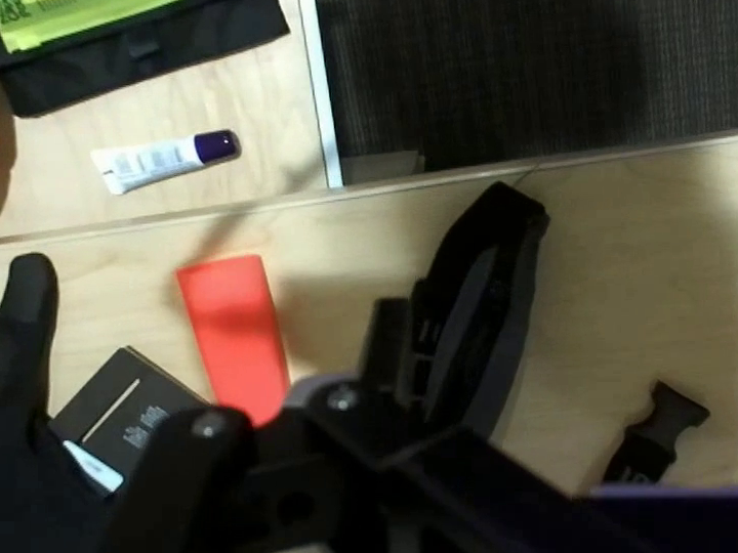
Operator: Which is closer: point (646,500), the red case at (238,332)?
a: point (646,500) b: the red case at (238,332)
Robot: a
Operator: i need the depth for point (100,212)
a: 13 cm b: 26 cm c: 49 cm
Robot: c
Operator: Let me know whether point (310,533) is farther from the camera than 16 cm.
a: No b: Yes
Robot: a
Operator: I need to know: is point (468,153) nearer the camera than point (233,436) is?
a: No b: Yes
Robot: a
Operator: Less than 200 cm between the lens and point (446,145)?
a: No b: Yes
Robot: b
